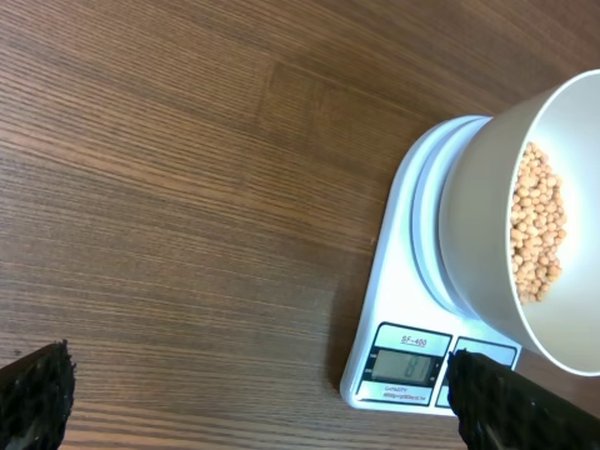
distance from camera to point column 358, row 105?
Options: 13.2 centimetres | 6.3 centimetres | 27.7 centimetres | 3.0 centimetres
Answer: 27.7 centimetres
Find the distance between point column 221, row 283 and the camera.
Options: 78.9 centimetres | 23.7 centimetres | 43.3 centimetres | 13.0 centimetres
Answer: 23.7 centimetres
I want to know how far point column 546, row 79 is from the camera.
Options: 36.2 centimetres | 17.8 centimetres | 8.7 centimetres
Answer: 36.2 centimetres
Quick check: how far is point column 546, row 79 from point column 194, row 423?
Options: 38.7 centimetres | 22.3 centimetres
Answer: 38.7 centimetres
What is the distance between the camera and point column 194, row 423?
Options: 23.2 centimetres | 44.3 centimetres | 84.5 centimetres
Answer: 23.2 centimetres
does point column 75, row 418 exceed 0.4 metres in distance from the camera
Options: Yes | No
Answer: No
